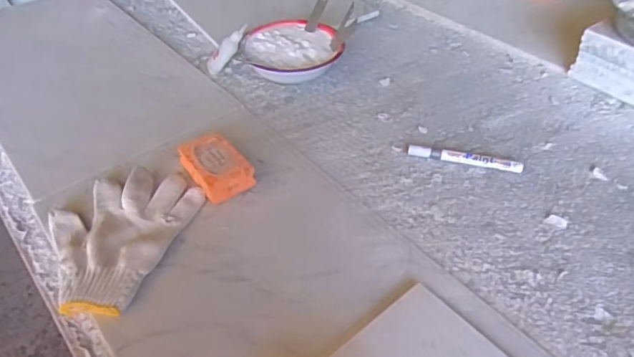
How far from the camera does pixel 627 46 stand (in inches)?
27.59

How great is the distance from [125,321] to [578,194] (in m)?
0.536

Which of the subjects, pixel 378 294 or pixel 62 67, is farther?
pixel 62 67

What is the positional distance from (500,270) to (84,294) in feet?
1.404

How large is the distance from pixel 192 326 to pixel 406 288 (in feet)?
0.690

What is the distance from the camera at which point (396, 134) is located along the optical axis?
2.286ft

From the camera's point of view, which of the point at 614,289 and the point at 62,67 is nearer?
the point at 614,289

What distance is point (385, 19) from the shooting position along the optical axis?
95.9cm

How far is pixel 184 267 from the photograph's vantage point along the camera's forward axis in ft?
1.696

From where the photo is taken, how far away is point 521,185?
618mm

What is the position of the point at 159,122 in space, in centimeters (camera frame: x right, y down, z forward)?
(-22.8, -8.0, 70.9)

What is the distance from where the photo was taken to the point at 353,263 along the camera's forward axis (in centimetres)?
51.8

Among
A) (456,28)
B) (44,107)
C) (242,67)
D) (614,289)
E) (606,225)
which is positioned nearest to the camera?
(614,289)

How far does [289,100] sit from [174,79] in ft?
0.657

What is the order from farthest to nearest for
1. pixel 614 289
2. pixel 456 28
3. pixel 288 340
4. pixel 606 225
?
pixel 456 28
pixel 606 225
pixel 614 289
pixel 288 340

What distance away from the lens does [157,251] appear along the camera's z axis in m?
0.527

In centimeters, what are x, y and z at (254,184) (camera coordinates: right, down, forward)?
(-7.7, 0.7, 60.1)

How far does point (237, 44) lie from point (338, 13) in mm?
234

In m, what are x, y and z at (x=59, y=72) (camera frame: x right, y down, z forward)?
(-0.419, -0.172, 0.800)

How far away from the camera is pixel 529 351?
450mm

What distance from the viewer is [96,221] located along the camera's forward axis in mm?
561

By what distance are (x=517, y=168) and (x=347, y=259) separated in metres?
0.267
